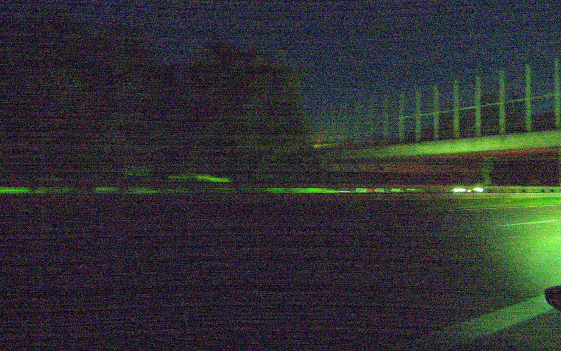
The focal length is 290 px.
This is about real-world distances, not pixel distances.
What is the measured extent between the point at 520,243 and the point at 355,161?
135 feet

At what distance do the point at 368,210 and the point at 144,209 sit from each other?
871 cm

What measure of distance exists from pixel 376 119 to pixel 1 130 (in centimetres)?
3769

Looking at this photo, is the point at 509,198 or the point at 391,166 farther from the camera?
the point at 391,166

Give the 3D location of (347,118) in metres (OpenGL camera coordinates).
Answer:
(9.34, 8.15, -41.62)

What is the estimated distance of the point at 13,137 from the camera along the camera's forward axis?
21.0 meters

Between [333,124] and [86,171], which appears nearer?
[86,171]

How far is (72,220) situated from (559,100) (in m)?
36.7

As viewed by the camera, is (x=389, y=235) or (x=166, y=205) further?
(x=166, y=205)

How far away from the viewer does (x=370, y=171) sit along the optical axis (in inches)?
1889

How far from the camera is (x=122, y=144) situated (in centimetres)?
2550

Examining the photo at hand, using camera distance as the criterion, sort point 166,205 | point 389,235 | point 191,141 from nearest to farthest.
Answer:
1. point 389,235
2. point 166,205
3. point 191,141

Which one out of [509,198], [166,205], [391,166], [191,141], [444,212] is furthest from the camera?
[391,166]

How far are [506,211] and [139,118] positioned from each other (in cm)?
2424

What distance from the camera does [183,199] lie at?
9424mm

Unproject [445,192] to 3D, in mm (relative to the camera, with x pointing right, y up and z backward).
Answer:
(8782, -748, -15487)

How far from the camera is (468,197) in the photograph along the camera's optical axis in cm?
1649

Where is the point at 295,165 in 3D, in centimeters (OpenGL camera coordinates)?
(168, 152, -3686)

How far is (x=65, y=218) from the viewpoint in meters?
7.92

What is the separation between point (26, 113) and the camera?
25754mm

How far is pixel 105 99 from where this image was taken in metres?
23.7

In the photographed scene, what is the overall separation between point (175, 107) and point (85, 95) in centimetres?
686

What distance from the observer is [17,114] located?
68.4 feet
